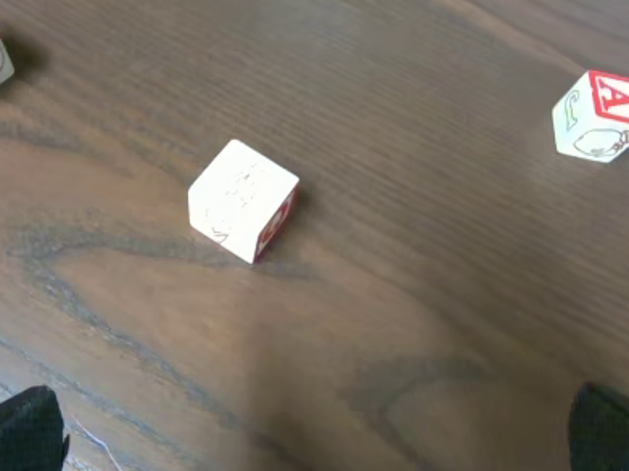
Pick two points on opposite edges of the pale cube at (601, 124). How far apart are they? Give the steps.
Physical span ≈ 4.1 cm
Edge pixels: (594, 160), (611, 75)
Span in pixels = √((611 − 594)² + (160 − 75)²) = 87 px
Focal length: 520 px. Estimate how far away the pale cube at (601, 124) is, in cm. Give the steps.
Distance from the camera = focal length × physical span / span in pixels = 520 × 4.1 / 87 = 24.5 cm
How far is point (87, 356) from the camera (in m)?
0.183
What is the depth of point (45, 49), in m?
0.235
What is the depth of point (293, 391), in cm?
19.0
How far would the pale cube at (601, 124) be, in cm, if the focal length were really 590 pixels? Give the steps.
Distance from the camera = focal length × physical span / span in pixels = 590 × 4.1 / 87 = 27.8 cm
